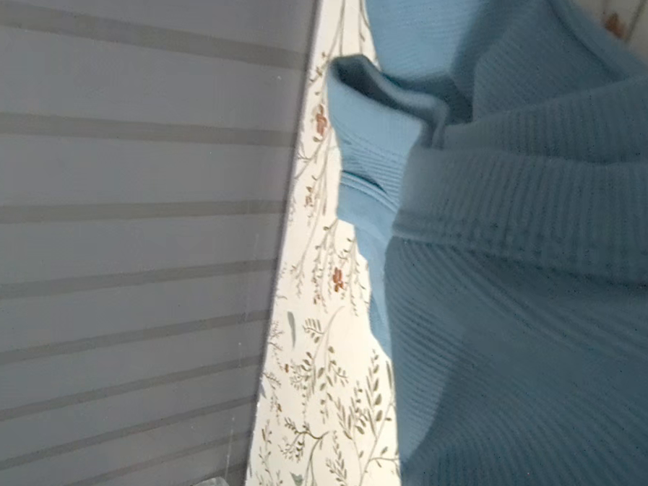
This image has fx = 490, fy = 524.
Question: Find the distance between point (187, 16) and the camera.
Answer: 319 mm.

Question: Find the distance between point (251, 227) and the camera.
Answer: 414 mm.

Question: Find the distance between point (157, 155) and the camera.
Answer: 357 mm.

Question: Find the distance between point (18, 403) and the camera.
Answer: 430 mm.

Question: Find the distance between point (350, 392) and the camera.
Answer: 300 mm.

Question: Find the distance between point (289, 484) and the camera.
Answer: 412 mm.

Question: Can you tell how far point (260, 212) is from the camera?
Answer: 410 mm.

